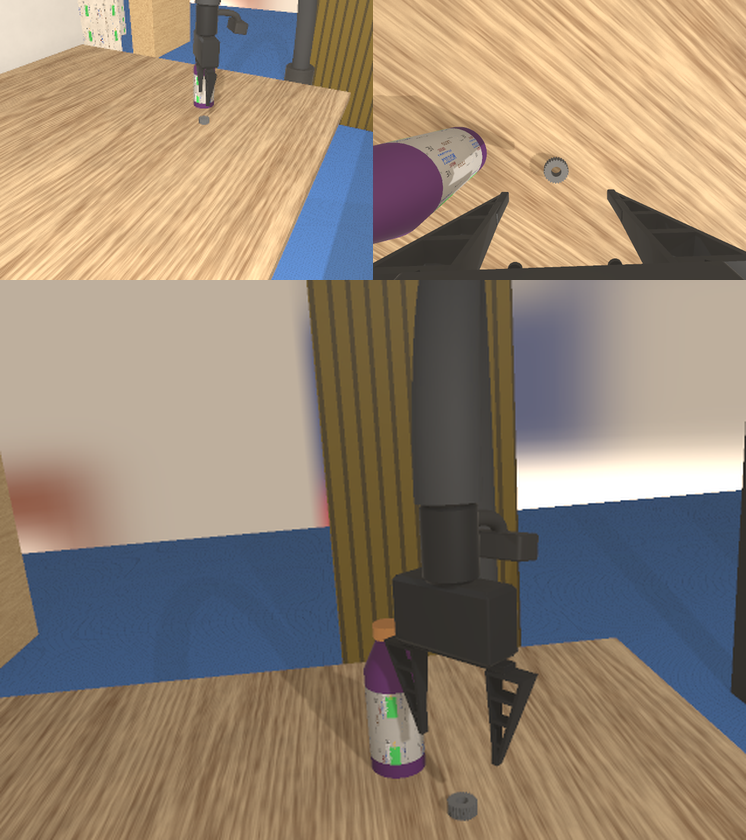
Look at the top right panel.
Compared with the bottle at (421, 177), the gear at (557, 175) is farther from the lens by 10.5 cm.
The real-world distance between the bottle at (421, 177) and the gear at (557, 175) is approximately 12.9 cm.
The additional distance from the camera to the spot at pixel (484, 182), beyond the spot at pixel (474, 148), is 3.6 cm.
